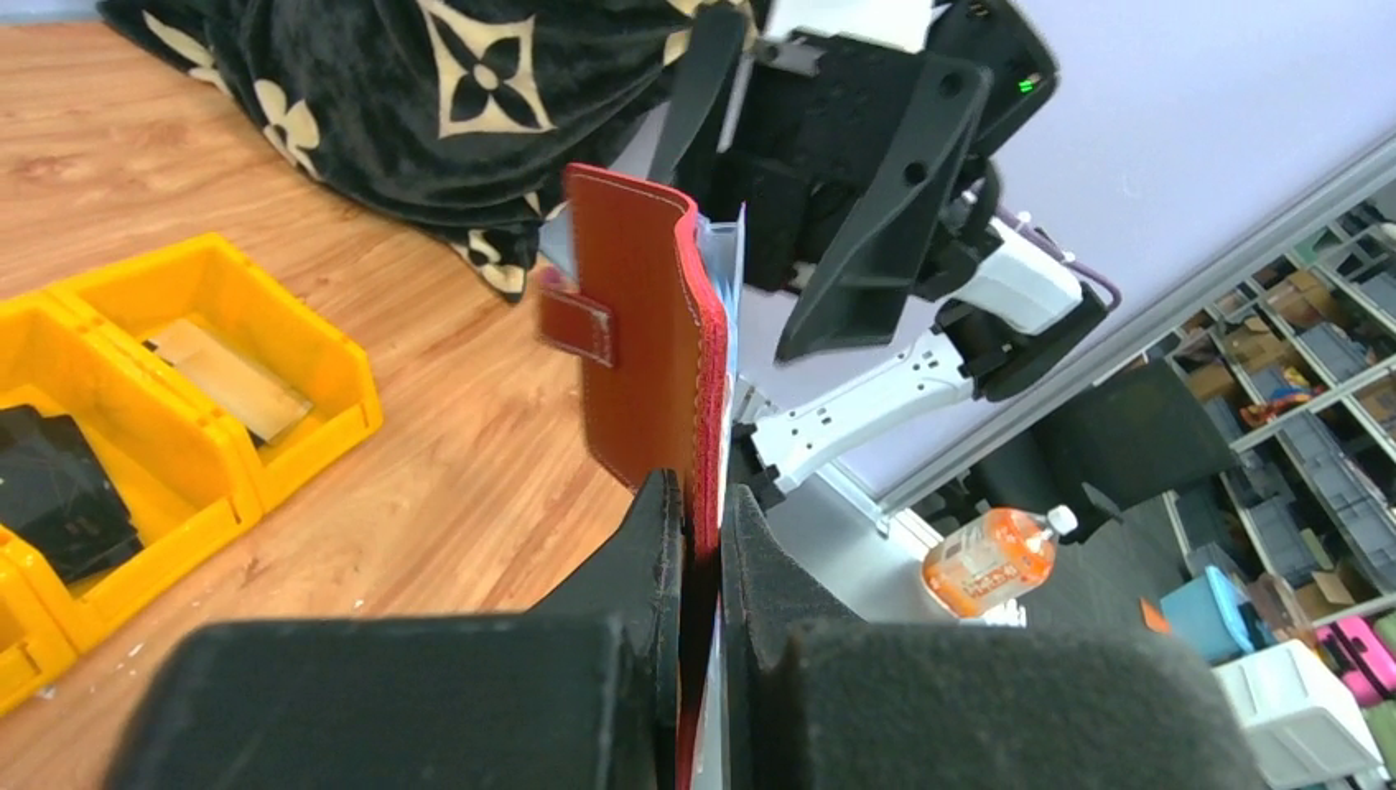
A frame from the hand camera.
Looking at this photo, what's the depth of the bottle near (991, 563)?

88.4 centimetres

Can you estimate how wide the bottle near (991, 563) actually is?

10.7 centimetres

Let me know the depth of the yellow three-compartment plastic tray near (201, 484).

45.4 centimetres

